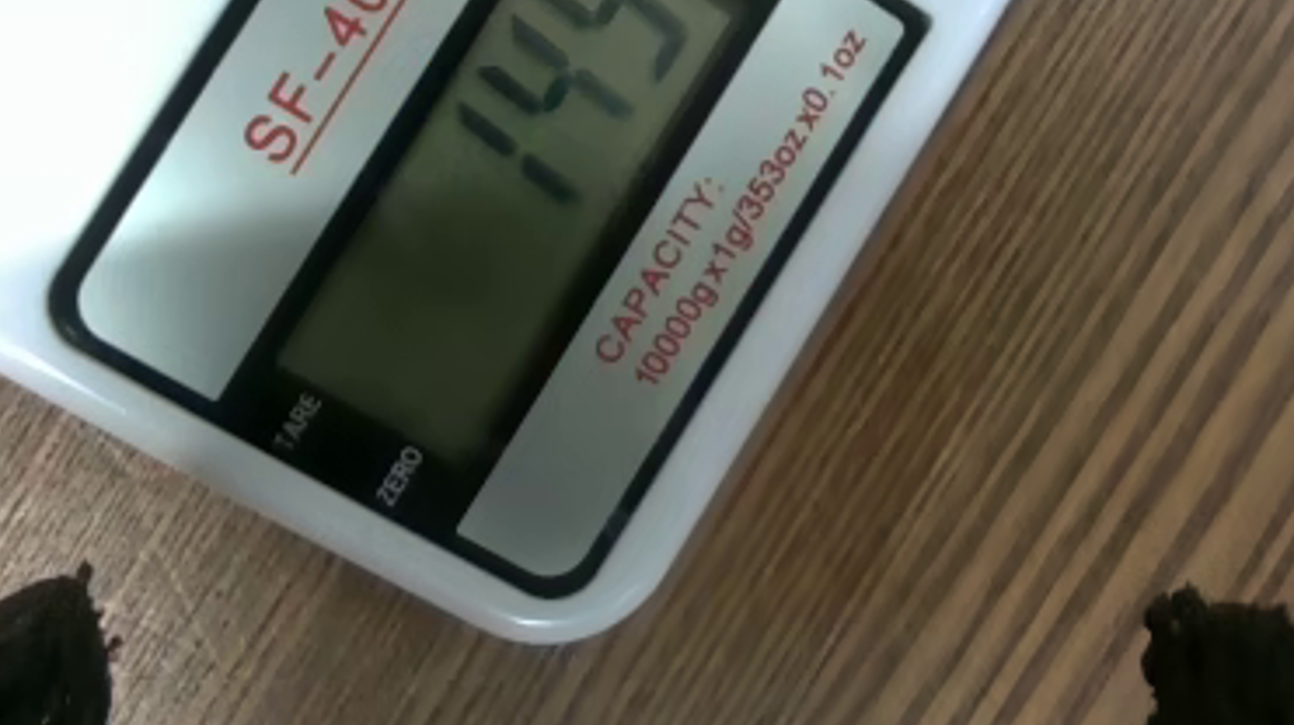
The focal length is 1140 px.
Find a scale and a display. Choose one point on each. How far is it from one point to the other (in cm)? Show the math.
Scale: pixel (343, 78), depth ≈ 10.1 cm
Display: pixel (420, 336), depth ≈ 10.4 cm
Difference across the image ≈ 2.4 cm
Depth difference = 10.4 - 10.1 = 0.3 cm
Total distance = √(difference across the image² + depth difference²) = √(2.4² + 0.3²) = 2.4 cm
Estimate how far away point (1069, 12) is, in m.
0.130
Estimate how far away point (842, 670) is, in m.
0.129
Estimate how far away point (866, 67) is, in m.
0.110
